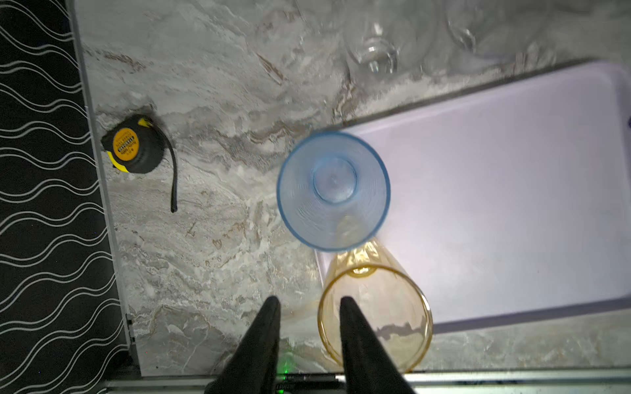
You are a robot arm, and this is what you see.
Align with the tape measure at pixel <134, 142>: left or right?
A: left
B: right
A
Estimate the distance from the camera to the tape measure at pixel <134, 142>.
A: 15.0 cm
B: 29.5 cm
B
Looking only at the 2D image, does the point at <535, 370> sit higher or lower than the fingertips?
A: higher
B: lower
B
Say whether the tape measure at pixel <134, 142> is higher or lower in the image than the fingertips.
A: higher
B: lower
A
